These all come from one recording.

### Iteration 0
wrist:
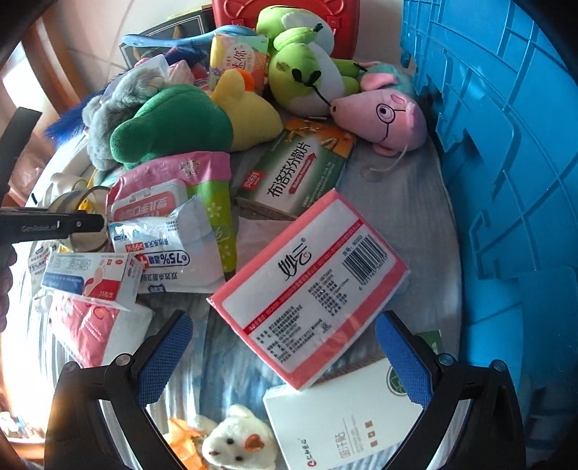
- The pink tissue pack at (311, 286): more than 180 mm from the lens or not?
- Nope.
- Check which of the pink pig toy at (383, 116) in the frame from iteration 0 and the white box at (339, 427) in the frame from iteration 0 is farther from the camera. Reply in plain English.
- The farther one is the pink pig toy.
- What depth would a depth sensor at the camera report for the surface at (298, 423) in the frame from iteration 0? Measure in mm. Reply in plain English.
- Close to 117 mm.

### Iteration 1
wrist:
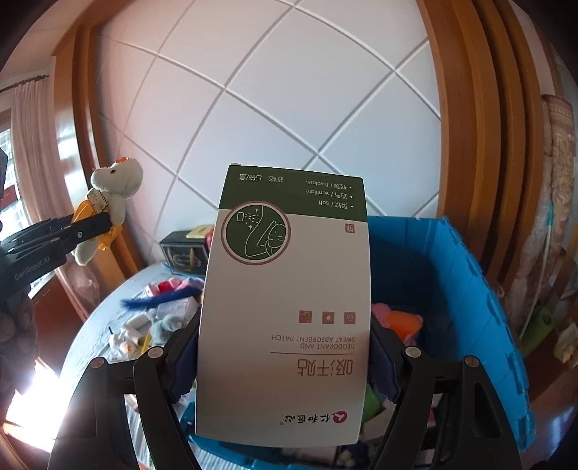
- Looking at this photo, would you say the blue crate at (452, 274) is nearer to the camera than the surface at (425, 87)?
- Yep.
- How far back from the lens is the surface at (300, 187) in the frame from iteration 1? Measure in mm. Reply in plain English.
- It's roughly 113 mm from the lens.
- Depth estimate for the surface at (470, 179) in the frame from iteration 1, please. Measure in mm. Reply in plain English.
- Approximately 516 mm.
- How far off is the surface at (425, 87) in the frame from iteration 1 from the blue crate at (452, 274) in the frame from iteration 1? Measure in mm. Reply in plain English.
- About 618 mm.
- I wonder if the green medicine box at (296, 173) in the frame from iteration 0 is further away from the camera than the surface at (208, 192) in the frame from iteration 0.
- Yep.
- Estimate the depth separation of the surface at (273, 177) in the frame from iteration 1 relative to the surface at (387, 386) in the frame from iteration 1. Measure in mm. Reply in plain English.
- By about 48 mm.
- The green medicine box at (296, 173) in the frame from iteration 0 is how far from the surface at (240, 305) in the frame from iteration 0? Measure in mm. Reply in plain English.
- approx 144 mm
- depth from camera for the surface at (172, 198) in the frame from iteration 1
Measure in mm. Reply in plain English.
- It's roughly 916 mm from the lens.
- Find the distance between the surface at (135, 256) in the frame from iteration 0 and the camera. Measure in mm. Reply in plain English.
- 151 mm from the camera.
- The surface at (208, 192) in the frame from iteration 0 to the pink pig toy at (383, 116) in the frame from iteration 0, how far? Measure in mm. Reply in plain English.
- About 205 mm apart.
